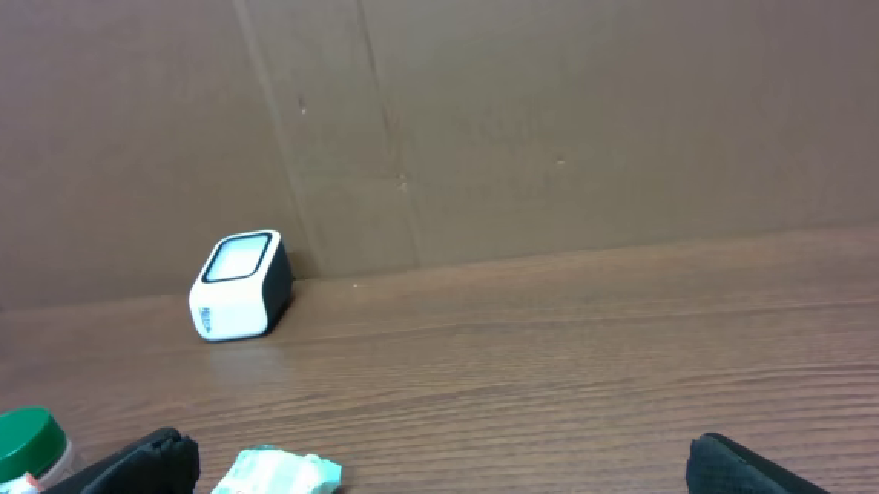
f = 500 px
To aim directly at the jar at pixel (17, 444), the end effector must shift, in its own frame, down.
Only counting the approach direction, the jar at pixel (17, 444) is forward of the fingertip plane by 6.3 in.
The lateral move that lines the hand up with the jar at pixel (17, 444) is 10.7 in to the left.
